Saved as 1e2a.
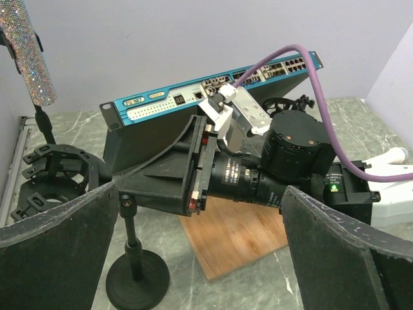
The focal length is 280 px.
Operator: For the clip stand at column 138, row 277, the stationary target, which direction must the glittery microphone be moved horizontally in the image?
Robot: right
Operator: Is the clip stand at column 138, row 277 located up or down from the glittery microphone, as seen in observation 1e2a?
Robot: down
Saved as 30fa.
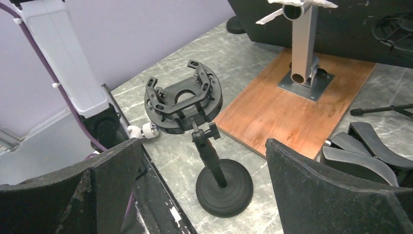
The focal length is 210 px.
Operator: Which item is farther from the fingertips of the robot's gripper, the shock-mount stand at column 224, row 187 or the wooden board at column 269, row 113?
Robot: wooden board
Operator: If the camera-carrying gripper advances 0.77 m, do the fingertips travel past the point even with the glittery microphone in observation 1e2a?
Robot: Yes.
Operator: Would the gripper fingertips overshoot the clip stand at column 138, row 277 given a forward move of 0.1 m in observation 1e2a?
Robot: Yes.
